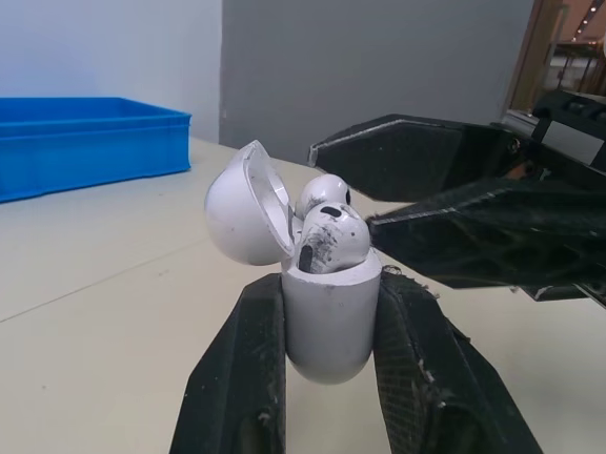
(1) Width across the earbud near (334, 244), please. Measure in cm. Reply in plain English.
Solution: Just about 1.3cm.
